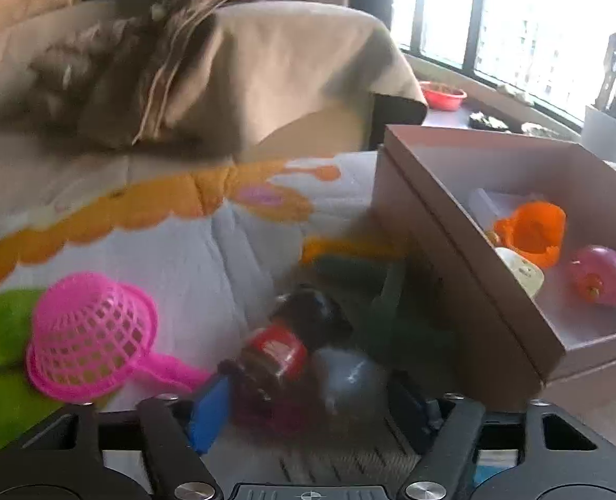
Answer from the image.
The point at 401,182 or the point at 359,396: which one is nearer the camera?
The point at 359,396
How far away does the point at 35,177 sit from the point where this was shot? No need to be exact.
51 centimeters
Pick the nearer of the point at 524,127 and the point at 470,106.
The point at 524,127
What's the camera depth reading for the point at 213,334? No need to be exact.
20 centimeters
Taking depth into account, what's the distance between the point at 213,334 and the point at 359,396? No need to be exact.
9 centimeters
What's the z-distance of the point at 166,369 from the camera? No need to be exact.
18 centimeters
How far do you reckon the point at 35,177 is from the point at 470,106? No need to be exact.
264 centimeters
